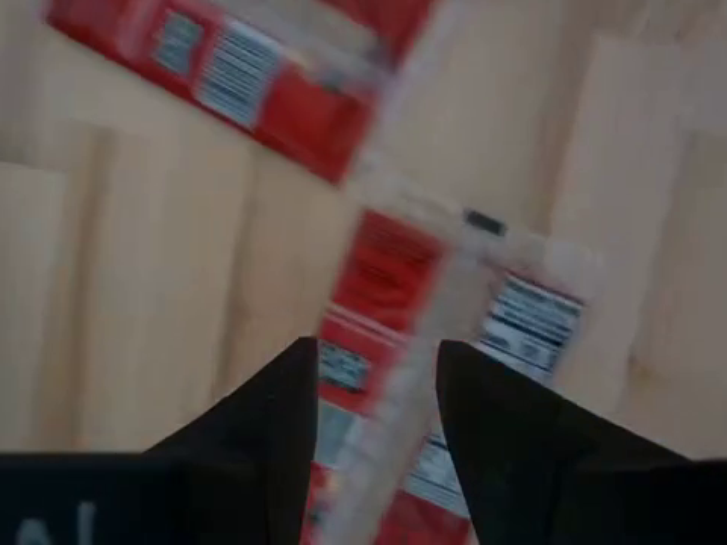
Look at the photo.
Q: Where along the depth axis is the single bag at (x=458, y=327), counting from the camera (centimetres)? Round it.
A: 22 centimetres
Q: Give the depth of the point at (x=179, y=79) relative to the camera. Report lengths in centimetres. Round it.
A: 22 centimetres
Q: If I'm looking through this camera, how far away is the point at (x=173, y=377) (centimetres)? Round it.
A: 24 centimetres
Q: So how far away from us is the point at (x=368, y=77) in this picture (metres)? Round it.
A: 0.22 metres
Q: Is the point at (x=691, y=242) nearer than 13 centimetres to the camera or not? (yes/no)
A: no
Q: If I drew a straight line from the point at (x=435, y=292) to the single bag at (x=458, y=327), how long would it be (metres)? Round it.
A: 0.02 metres
